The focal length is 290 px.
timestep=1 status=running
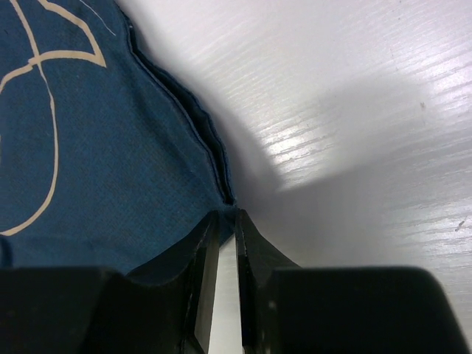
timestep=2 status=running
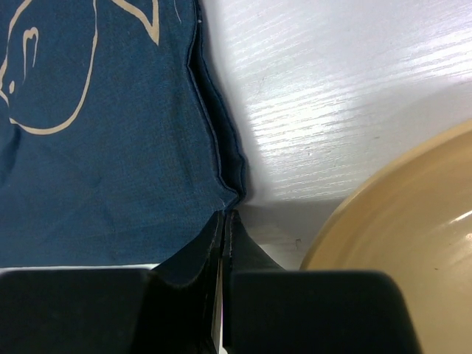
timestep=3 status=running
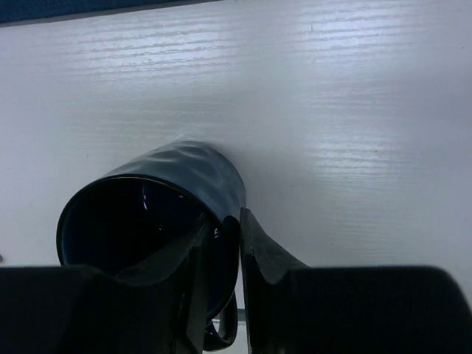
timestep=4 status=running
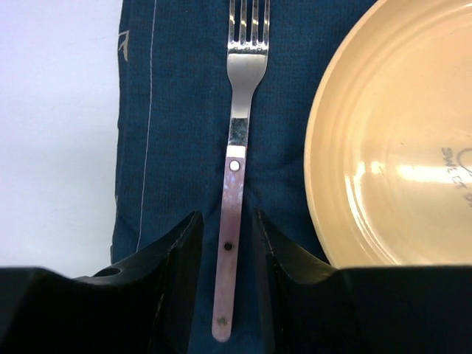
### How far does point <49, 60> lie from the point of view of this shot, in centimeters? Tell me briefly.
Looks like 19.7 cm.

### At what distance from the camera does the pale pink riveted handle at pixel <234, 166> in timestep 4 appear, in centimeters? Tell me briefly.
Somewhere near 16.8 cm.

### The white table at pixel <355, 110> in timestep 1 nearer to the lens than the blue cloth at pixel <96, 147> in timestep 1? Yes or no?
yes

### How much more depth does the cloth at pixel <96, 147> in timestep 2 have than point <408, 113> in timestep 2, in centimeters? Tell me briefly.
9.8 cm.

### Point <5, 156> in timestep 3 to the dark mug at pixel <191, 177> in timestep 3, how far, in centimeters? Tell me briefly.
Around 17.9 cm, point to point.

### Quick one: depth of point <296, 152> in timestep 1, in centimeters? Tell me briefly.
13.7 cm.

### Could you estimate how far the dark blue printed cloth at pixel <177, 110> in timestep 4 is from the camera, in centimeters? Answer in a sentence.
It's roughly 17.7 cm from the lens.

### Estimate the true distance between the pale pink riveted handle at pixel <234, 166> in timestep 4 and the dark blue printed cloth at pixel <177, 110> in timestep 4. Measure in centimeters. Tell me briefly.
Estimated: 5.0 cm.

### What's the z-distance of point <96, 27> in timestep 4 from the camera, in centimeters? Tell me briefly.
About 19.1 cm from the camera.

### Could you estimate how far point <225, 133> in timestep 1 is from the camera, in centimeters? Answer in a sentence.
It's about 15.2 cm away.

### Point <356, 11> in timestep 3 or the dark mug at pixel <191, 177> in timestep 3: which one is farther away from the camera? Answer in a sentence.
It's point <356, 11> in timestep 3.

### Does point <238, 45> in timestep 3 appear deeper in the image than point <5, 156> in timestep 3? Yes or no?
no

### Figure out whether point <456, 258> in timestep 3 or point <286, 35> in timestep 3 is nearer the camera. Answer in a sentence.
Pretty sure it's point <286, 35> in timestep 3.

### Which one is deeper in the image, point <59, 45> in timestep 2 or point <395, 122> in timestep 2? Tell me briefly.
Probably point <59, 45> in timestep 2.

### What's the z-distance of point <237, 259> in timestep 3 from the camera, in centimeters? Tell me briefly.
Somewhere near 13.8 cm.

